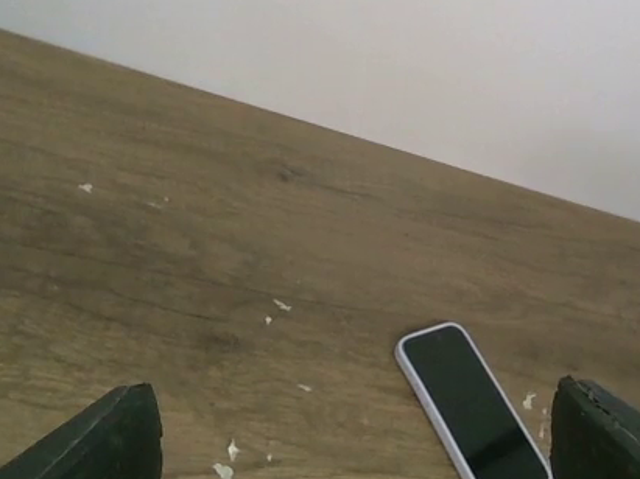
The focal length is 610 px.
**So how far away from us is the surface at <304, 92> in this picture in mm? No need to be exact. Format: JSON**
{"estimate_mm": 632}

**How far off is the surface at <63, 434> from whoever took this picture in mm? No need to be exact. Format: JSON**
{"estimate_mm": 77}

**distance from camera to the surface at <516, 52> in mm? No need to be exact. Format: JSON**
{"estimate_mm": 591}

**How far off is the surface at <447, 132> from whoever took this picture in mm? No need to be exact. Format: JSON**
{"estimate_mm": 677}

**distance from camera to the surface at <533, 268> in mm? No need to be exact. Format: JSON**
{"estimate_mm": 651}

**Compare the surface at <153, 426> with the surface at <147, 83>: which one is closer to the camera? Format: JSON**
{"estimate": "surface at <153, 426>"}

